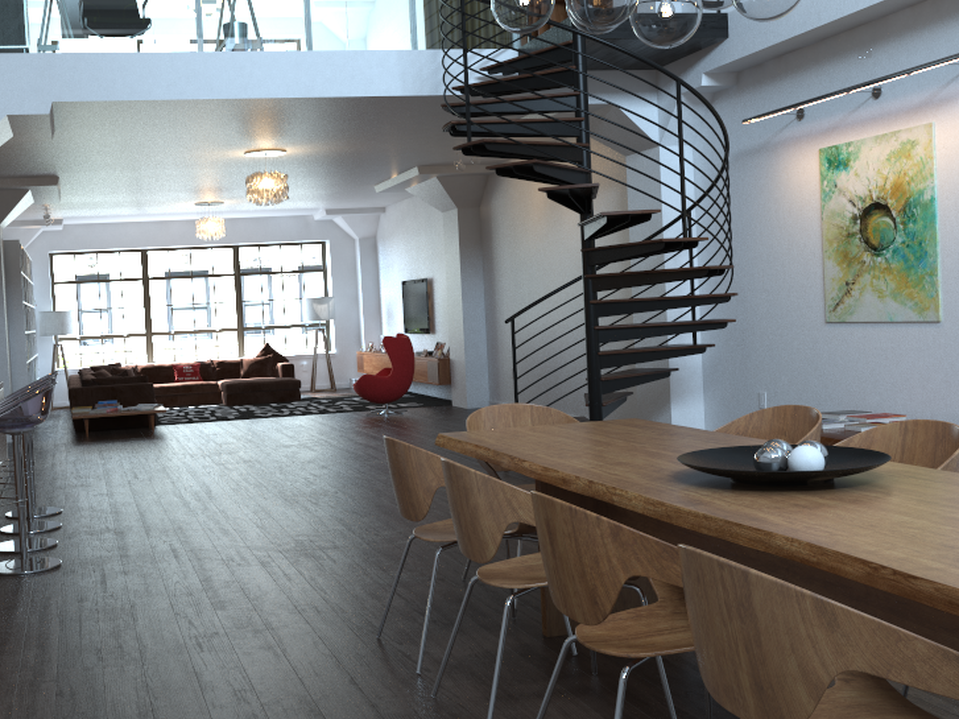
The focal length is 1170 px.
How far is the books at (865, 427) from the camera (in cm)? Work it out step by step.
Opposite edges: (845, 431), (887, 424)
True size ≈ 25.4 cm
Size in the image = √((887 − 845)² + (431 − 424)²) = 43 px
Distance = focal length × true size ÷ size in the image = 1170 × 25.4 ÷ 43 = 691.1 cm
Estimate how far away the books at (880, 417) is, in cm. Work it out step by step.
Opposite edges: (847, 418), (905, 418)
True size ≈ 36.0 cm
Size in the image = 905 − 847 = 58 px
Distance = focal length × true size ÷ size in the image = 1170 × 36.0 ÷ 58 = 726.2 cm
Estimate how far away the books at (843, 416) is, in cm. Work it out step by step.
Opposite edges: (822, 415), (872, 412)
True size ≈ 32.6 cm
Size in the image = √((872 − 822)² + (415 − 412)²) = 50 px
Distance = focal length × true size ÷ size in the image = 1170 × 32.6 ÷ 50 = 762.8 cm
